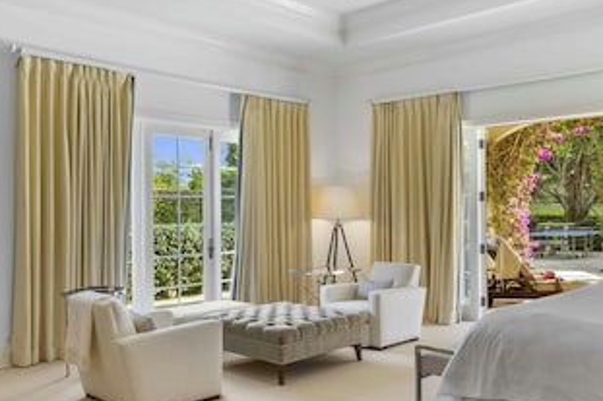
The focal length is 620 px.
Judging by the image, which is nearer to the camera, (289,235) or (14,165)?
(14,165)

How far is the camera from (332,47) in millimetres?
6410

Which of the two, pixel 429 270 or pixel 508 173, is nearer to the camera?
pixel 429 270

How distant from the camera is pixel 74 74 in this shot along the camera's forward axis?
513 centimetres

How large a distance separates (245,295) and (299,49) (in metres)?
2.61

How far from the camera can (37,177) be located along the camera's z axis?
4.84 m

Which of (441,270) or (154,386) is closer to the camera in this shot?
(154,386)

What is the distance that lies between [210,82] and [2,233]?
2.39 meters

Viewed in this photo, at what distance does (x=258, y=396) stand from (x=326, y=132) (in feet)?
13.2

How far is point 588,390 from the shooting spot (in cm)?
252

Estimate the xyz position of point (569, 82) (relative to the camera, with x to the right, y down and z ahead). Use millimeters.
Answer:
(2412, -1061, 5592)

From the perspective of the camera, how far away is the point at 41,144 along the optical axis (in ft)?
16.1

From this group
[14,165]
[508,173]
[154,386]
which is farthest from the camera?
[508,173]

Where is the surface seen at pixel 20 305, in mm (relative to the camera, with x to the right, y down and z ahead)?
(-2141, 802, 4764)

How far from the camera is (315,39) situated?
20.4 feet

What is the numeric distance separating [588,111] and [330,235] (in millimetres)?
3115

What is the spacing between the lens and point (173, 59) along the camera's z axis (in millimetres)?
5887

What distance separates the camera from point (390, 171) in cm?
682

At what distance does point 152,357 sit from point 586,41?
4469mm

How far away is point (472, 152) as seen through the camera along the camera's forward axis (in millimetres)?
6486

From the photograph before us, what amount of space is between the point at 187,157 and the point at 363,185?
84.2 inches

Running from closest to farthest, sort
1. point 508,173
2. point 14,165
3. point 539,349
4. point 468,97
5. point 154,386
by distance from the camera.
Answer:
point 539,349
point 154,386
point 14,165
point 468,97
point 508,173

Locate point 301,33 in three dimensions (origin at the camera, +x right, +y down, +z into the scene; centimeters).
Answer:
(0, -160, 604)
